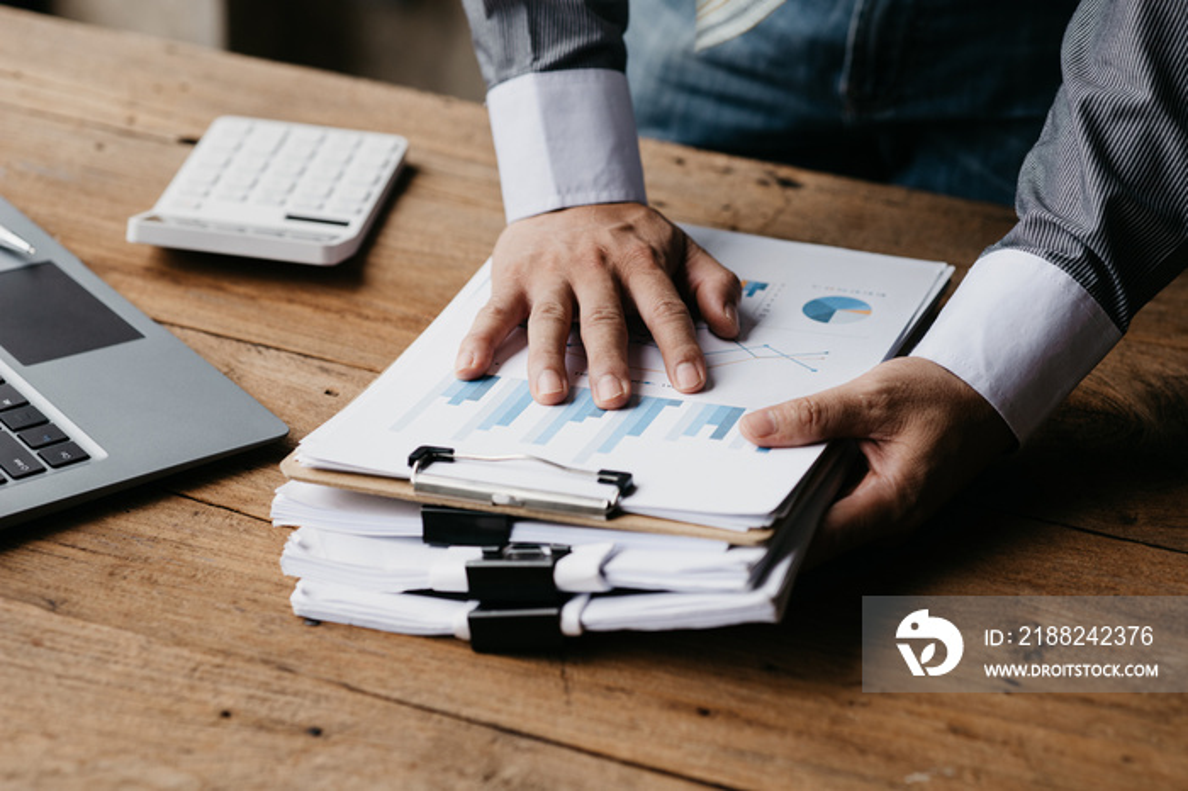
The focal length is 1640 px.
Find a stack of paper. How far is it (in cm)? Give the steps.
Location: (645, 442)
Edge pixels: (284, 564), (941, 289)
Size in the image = sqrt((941 - 284)^2 + (564 - 289)^2) = 712 px
Physical size: about 29.4 cm
Distance from the camera = focal length * physical size / size in the image = 1640 * 29.4 / 712 = 67.7 cm
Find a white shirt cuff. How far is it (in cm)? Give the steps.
Location: (1020, 336)
Edge pixels: (937, 319), (1105, 353)
Size in the image = sqrt((1105 - 937)^2 + (353 - 319)^2) = 171 px
Physical size: about 7.8 cm
Distance from the camera = focal length * physical size / size in the image = 1640 * 7.8 / 171 = 74.8 cm
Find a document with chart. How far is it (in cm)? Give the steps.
Location: (659, 421)
Edge pixels: (302, 462), (944, 284)
Size in the image = sqrt((944 - 302)^2 + (462 - 284)^2) = 666 px
Physical size: about 29.3 cm
Distance from the camera = focal length * physical size / size in the image = 1640 * 29.3 / 666 = 72.2 cm
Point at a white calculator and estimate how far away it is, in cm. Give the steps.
Location: (274, 190)
Edge pixels: (128, 221), (399, 170)
Size in the image = sqrt((399 - 128)^2 + (221 - 170)^2) = 276 px
Physical size: about 15.8 cm
Distance from the camera = focal length * physical size / size in the image = 1640 * 15.8 / 276 = 93.9 cm
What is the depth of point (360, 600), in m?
0.662
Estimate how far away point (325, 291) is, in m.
0.891
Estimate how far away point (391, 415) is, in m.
0.708
